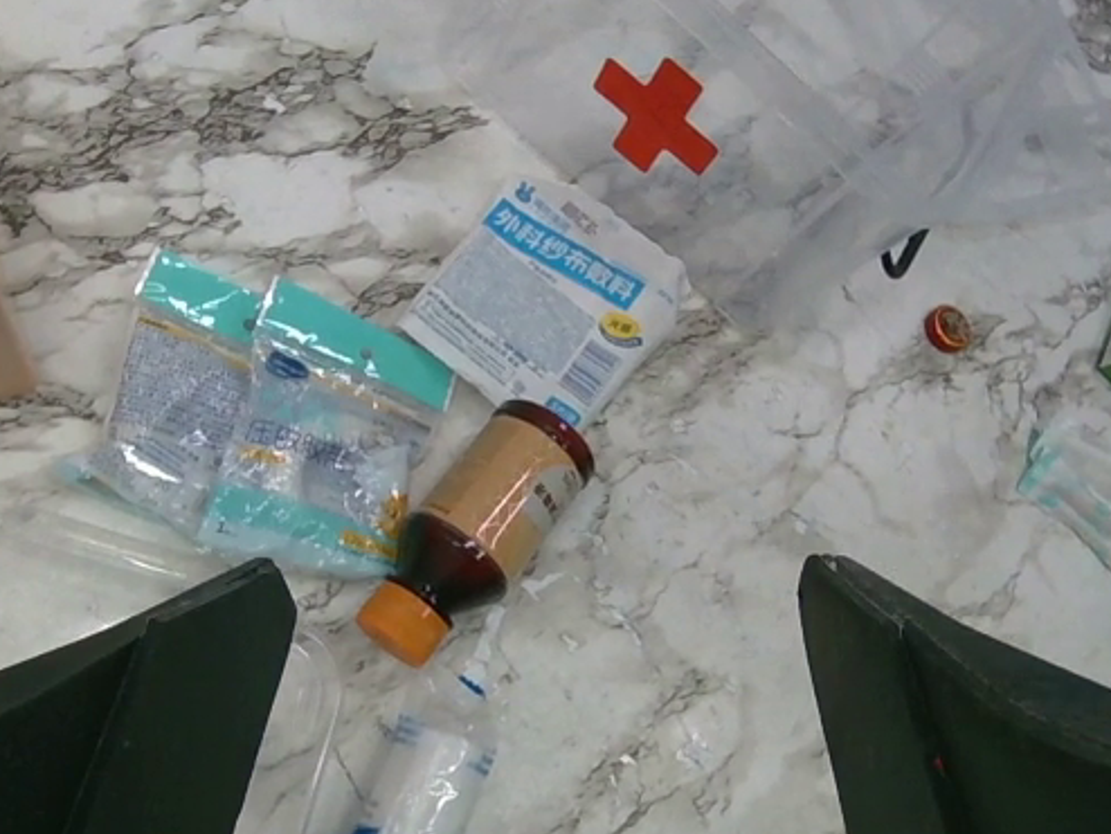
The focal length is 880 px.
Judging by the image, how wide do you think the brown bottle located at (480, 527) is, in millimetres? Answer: roughly 40 millimetres
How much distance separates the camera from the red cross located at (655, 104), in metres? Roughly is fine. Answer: Close to 0.34 metres.
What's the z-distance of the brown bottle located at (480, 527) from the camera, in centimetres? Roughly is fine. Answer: Estimated at 30 centimetres.
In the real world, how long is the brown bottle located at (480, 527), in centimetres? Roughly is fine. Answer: Approximately 10 centimetres.
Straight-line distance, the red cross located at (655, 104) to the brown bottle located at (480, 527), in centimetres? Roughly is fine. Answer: It comes to 18 centimetres.
